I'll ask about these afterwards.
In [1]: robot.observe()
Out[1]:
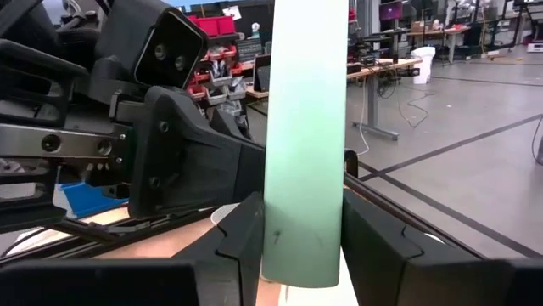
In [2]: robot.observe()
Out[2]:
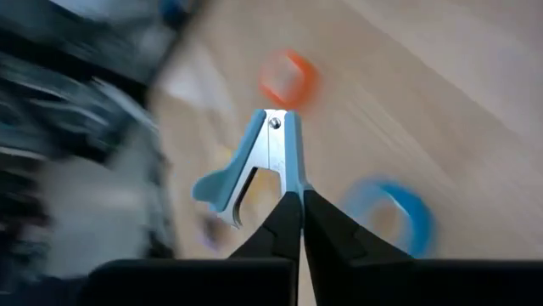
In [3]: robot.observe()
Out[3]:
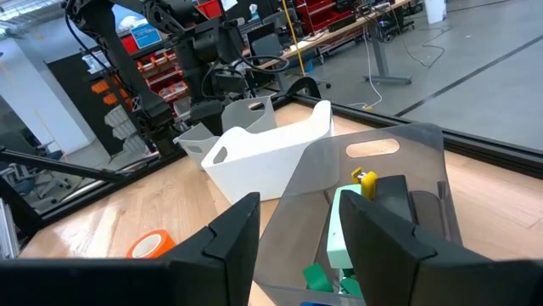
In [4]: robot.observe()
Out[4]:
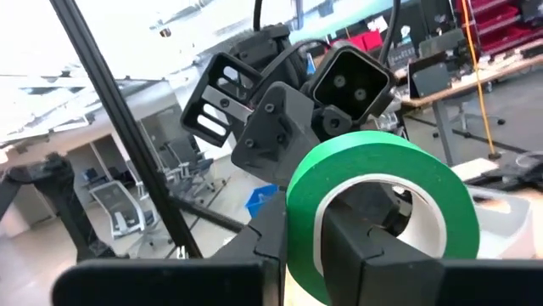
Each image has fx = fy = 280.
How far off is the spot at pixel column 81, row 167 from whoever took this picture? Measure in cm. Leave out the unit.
461.3

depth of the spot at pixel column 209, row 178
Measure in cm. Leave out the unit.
503.0

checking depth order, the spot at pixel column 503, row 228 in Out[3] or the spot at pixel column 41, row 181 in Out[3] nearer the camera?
spot at pixel column 503, row 228 in Out[3]

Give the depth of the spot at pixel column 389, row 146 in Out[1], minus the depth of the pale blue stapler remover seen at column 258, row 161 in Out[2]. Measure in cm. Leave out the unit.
263.7

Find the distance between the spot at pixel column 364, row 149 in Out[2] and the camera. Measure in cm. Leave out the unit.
25.1

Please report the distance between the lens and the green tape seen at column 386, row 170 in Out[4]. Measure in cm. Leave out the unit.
8.2

